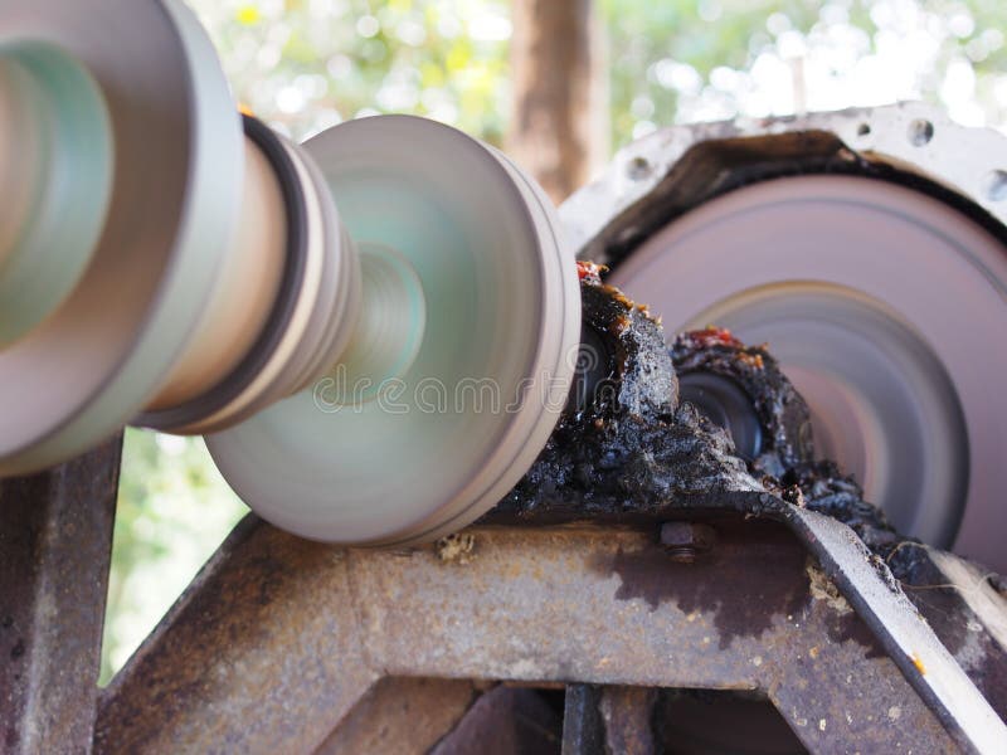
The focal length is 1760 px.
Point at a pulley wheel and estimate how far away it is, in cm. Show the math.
Location: (450, 342)
Endpoints: (355, 542), (487, 150)
Size in the image = sqrt((487 - 355)^2 + (542 - 150)^2) = 414 px
Physical size: about 20.5 cm
Depth = focal length * physical size / size in the image = 1760 * 20.5 / 414 = 87.1 cm
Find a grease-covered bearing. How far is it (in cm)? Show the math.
Location: (626, 429)
Endpoints: (611, 520), (643, 308)
Size in the image = sqrt((643 - 611)^2 + (520 - 308)^2) = 214 px
Physical size: about 11.2 cm
Depth = focal length * physical size / size in the image = 1760 * 11.2 / 214 = 92.1 cm
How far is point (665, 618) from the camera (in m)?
0.894
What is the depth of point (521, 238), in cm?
86.3
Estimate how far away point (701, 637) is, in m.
0.887
